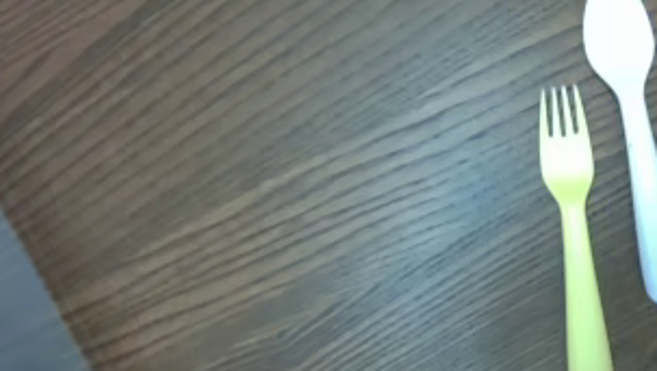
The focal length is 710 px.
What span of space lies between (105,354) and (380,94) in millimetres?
203

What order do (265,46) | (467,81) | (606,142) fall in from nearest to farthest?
1. (606,142)
2. (467,81)
3. (265,46)

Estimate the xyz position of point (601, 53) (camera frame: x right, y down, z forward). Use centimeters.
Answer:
(13.2, -6.5, 32.6)

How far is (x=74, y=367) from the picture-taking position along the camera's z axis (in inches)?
15.45

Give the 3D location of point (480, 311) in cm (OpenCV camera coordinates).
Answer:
(7.7, 6.3, 34.6)

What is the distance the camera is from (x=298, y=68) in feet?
1.242

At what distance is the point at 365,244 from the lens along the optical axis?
0.364 m

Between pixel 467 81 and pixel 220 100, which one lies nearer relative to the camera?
pixel 467 81

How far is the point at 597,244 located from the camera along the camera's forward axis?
0.331 metres

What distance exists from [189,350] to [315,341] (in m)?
0.069

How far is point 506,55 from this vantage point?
0.348 m

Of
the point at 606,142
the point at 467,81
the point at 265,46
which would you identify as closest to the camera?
the point at 606,142

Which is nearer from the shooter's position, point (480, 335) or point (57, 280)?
point (480, 335)

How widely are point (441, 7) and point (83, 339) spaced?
0.259 metres

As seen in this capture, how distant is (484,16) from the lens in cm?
35.2

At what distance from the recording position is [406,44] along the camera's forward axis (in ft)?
1.191

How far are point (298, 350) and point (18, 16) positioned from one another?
0.237m

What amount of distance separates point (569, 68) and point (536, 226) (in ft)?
0.265

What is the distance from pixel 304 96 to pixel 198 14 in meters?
0.073

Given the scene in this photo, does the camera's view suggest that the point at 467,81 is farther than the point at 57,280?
No

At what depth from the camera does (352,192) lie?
36.7cm

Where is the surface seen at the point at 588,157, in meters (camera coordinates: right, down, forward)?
(0.127, -0.014, 0.329)

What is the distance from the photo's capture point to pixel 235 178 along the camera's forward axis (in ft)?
1.265
